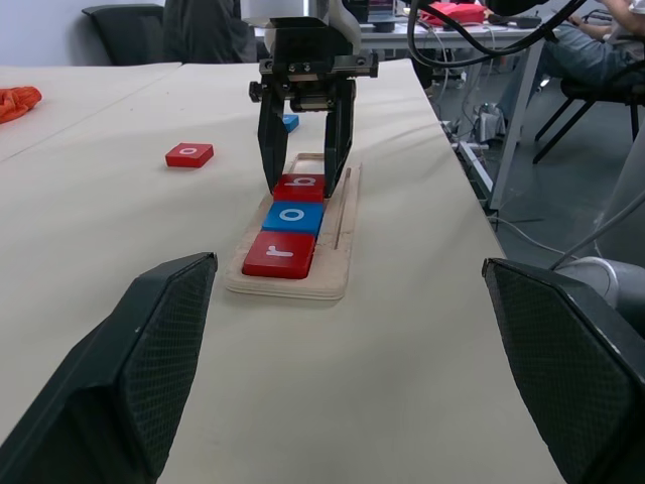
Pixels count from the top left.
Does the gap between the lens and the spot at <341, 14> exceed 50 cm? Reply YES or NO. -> NO
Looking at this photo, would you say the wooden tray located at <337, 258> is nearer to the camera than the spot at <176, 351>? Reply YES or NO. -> NO
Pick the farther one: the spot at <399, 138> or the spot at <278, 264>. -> the spot at <399, 138>
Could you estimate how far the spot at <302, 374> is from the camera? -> 14.5 cm
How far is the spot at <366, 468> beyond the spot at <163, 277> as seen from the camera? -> 3.7 cm
